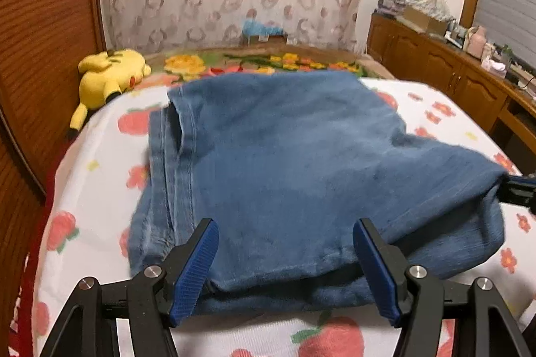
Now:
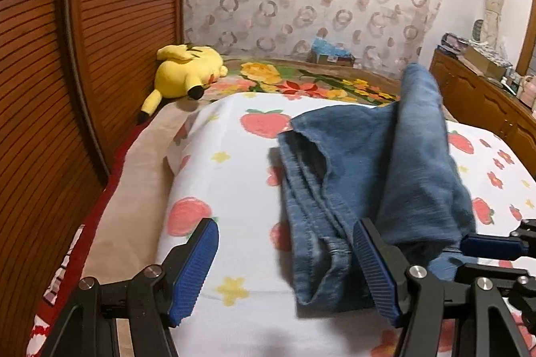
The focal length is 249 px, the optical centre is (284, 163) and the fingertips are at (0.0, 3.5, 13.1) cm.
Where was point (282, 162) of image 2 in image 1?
[148, 157]
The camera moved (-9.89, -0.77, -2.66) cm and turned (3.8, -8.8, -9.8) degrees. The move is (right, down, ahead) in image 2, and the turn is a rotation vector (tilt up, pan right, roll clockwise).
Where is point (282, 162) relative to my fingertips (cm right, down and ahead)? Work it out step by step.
In image 1: (148, 157)
Lens distortion: too large to triangulate
Depth ≈ 25.0 cm
Right of the camera = (x - centre x) · depth / focal length = (282 - 284) · 25.0 / 249 = -0.2 cm
Down from the camera = (y - centre y) · depth / focal length = (162 - 163) · 25.0 / 249 = -0.1 cm
Offset = (right, down, depth) - fingertips = (-0.2, -0.1, 25.0) - (0.0, 3.5, 13.1) = (-0.2, -3.6, 11.9) cm
Is that point where the fingertips would close? no
